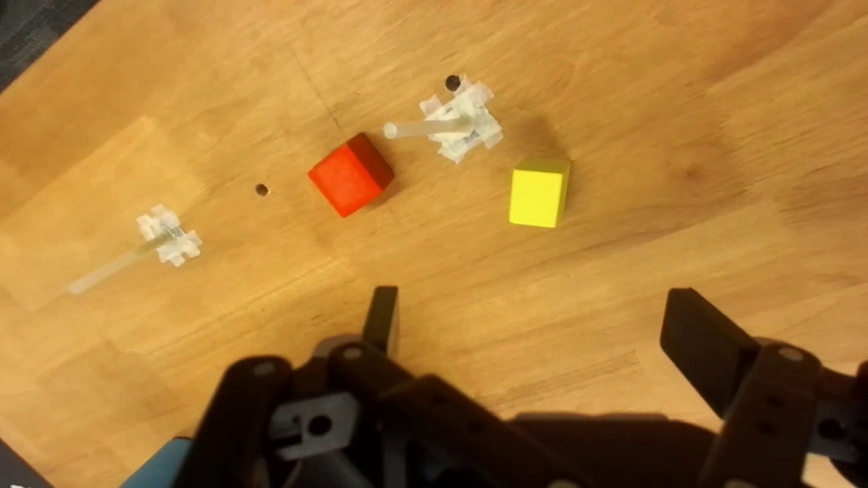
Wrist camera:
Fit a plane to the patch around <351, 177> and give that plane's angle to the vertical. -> About 90°.
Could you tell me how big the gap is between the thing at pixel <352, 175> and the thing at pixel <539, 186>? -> About 7.8 centimeters.
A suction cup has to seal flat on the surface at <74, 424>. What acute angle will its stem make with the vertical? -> About 0°.
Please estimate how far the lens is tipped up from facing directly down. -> About 30°.
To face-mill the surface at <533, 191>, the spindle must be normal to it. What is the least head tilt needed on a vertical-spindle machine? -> About 10°.
